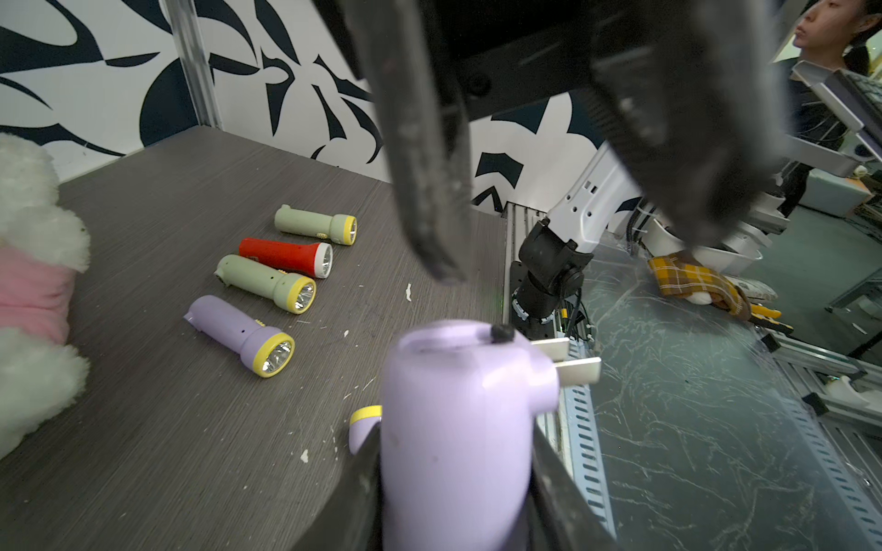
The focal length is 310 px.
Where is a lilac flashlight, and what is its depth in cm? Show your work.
Location: (264, 347)
Edge pixels: (192, 303), (286, 363)
Size in the image = √((286 − 192)² + (363 − 303)²) = 112 px
Physical size ≈ 12.0 cm
Distance from the camera = focal length × physical size / size in the image = 310 × 12.0 / 112 = 33.2 cm
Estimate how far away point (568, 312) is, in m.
0.533
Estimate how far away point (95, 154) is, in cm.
53.2
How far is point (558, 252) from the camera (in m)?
0.398
